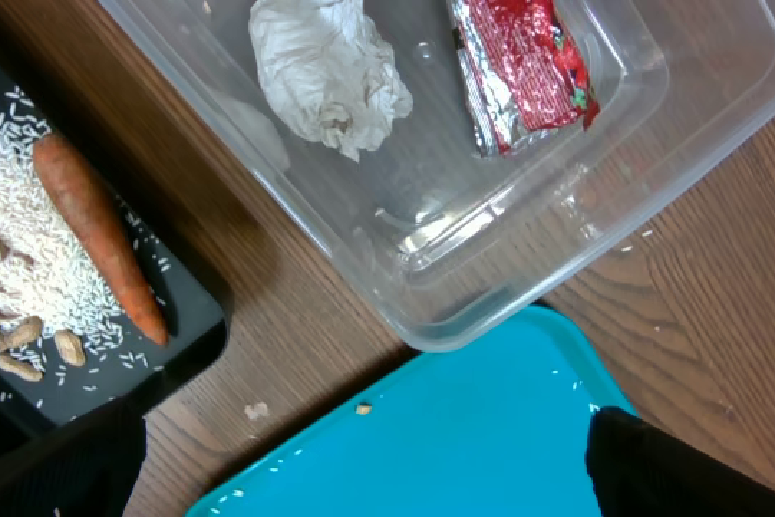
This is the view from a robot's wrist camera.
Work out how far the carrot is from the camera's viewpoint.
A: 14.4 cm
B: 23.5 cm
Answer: B
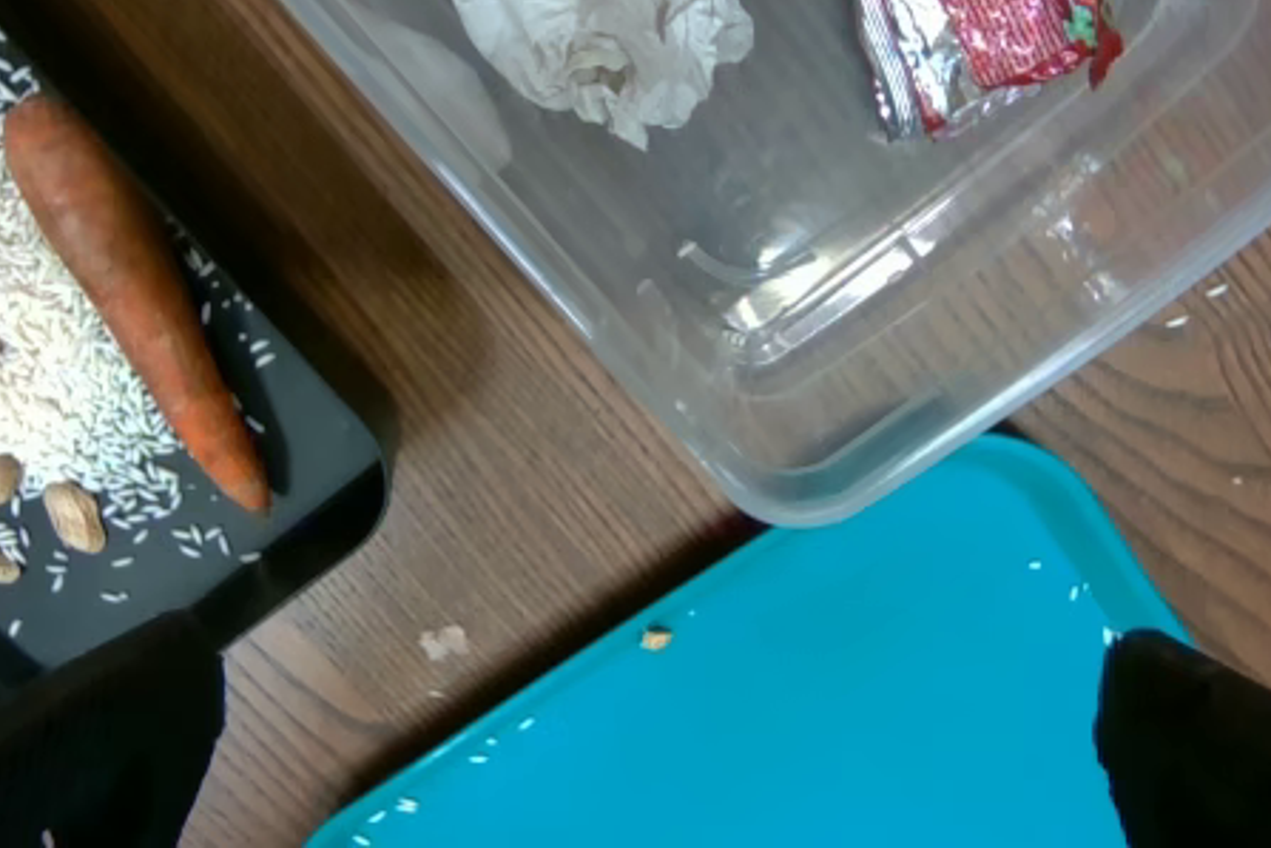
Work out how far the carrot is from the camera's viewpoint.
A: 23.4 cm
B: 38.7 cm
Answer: A
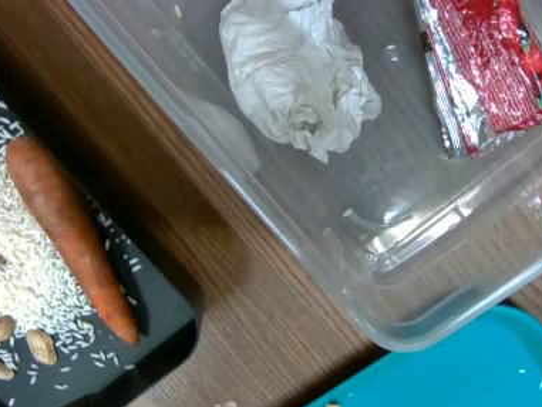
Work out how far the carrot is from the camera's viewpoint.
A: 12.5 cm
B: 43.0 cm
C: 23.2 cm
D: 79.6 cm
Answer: C
